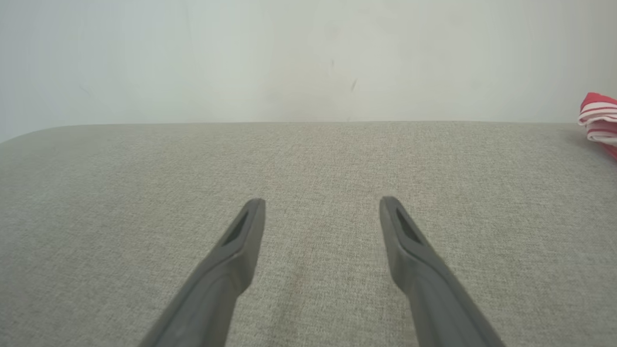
Input: Report the depth value at point (470, 276). Report lengths in cm. No need to be exact.
Output: 13
Input: Point (266, 282) further away than point (484, 101)?
Output: no
Input: For this image, determine the depth of point (426, 258). Report lengths in cm. No need to be exact.
Output: 8
Input: Could you estimate how much farther point (485, 7) is from the camera than point (125, 285) in cm? No need to be exact.
Output: 20
Input: What is the Euclidean distance between point (485, 7) and point (125, 285) in cm? No need to be exact.
Output: 48
Input: Can you measure point (426, 258) to point (266, 282) in cm? No need to be exact.
Output: 9
Input: Say the depth of point (122, 25). Report lengths in cm. No need to be exact.
Output: 54
Input: What distance separates point (470, 276) from point (484, 101) in cm? No need to be exact.
Output: 38
